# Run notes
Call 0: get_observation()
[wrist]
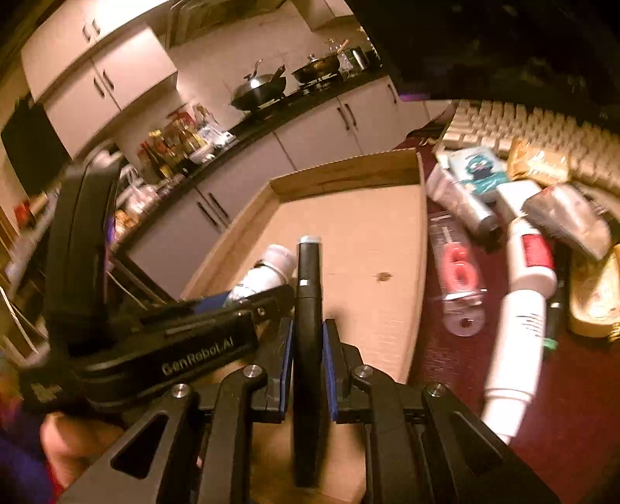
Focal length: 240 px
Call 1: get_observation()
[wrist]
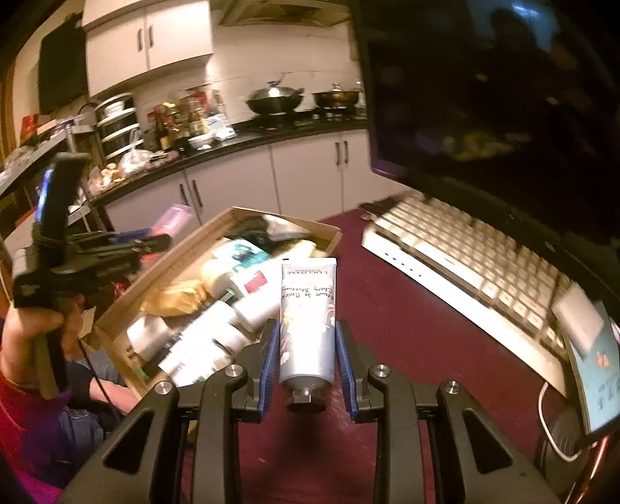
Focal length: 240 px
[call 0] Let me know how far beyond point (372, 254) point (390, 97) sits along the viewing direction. Roughly 88.5 cm farther from the camera.
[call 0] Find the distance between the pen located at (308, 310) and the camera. The camera is 11.7 cm from the pen located at (308, 310).
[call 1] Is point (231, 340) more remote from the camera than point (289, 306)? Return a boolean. True
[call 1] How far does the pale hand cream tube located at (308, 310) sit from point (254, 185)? That's roughly 99.2 cm.
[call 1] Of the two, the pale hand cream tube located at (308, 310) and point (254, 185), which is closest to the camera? Should be the pale hand cream tube located at (308, 310).
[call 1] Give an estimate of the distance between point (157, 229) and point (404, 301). It's about 30.0 cm.
